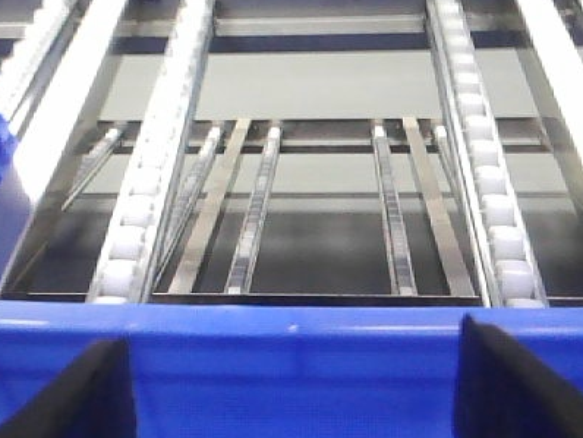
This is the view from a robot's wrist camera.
The separation between the fingertips and the like blue crate at pixel (x=295, y=437) measures 238 millimeters.
